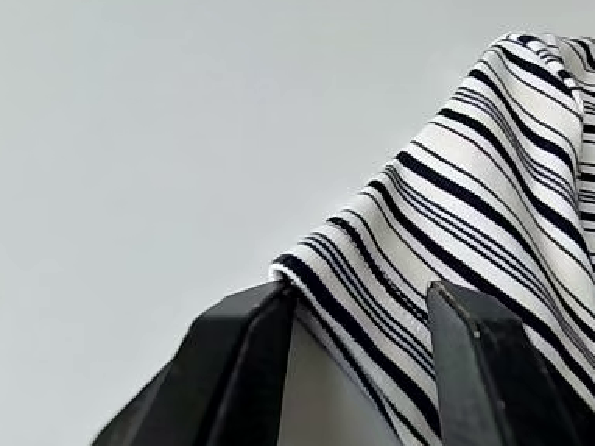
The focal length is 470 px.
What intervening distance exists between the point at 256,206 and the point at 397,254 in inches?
1.38

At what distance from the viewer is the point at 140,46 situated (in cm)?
12.9

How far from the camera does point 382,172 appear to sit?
0.399ft

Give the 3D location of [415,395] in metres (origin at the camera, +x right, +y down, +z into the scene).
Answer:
(0.025, 0.038, 0.097)

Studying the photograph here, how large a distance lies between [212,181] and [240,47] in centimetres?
4.5

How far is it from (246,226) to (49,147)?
0.138 feet

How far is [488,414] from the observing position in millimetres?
56

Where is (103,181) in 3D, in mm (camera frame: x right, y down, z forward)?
(-39, -8, 107)

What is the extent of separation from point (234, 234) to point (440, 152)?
0.207ft

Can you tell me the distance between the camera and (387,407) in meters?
0.096

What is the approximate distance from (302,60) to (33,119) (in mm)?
67

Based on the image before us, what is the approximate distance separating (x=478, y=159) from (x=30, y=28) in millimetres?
114

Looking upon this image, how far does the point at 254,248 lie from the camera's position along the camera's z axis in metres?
0.103

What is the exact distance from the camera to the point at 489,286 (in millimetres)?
112

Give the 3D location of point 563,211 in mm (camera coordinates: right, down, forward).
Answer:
(82, -4, 137)

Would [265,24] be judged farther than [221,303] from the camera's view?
Yes

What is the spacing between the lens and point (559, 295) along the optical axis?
0.119 meters

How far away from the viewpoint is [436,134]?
0.438 ft

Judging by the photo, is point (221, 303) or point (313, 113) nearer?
point (221, 303)

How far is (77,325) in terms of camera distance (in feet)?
0.301
